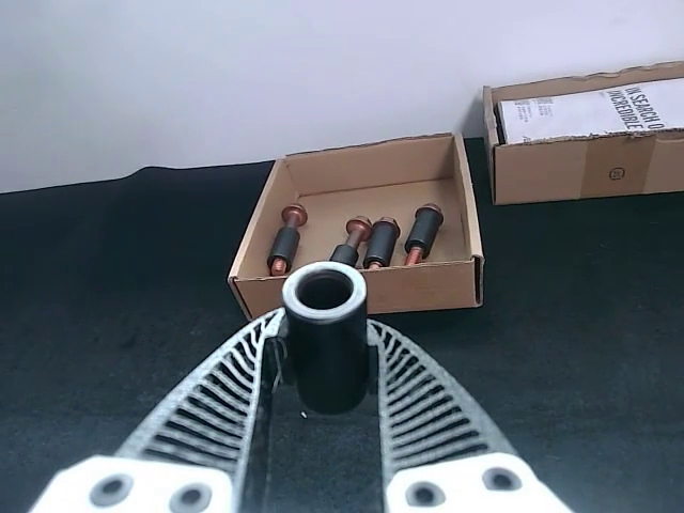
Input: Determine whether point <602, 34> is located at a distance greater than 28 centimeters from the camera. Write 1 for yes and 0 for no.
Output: 1
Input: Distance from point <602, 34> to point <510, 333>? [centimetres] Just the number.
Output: 27
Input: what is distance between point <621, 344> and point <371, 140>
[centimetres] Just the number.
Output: 29
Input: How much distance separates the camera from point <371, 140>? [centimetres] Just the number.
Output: 47
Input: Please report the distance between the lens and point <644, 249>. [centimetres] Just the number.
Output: 31
